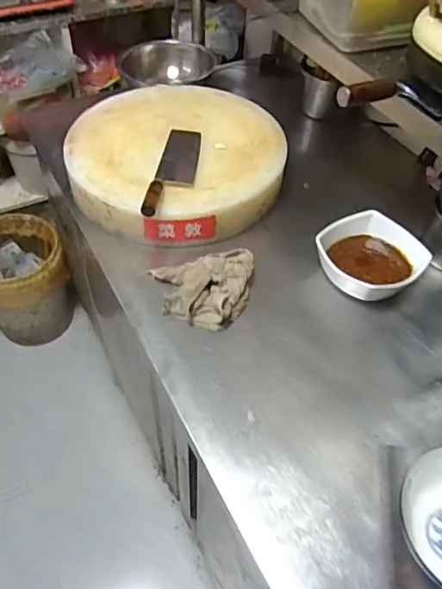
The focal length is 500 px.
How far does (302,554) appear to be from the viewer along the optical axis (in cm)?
64.5

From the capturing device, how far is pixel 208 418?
30.20 inches

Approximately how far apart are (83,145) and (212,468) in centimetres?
72.6

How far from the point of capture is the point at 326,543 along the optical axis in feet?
2.144

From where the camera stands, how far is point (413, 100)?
0.828m

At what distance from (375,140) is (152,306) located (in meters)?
0.759

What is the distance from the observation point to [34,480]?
1466 mm

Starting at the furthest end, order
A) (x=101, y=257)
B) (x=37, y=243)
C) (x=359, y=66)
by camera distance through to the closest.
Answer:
(x=37, y=243) > (x=101, y=257) > (x=359, y=66)

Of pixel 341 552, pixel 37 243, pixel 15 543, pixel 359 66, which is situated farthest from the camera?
pixel 37 243

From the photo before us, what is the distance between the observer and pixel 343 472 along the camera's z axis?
0.717 metres

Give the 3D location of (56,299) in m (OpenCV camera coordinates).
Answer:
(-0.570, 0.019, 1.725)

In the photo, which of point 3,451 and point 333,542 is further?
point 3,451

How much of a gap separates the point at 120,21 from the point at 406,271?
4.713ft

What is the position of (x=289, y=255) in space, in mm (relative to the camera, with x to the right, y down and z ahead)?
(138, -78, 1044)

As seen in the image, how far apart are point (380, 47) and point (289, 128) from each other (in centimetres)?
59.8

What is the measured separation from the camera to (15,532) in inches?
54.25

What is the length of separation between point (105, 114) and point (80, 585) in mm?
1209

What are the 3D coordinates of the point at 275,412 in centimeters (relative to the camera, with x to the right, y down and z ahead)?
(8.6, 18.7, 78.4)

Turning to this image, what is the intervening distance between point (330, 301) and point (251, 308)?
157mm

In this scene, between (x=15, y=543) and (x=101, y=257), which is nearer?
(x=101, y=257)

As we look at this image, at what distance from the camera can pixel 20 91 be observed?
1.514m

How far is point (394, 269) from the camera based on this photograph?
963 millimetres

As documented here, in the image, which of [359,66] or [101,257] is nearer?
[359,66]
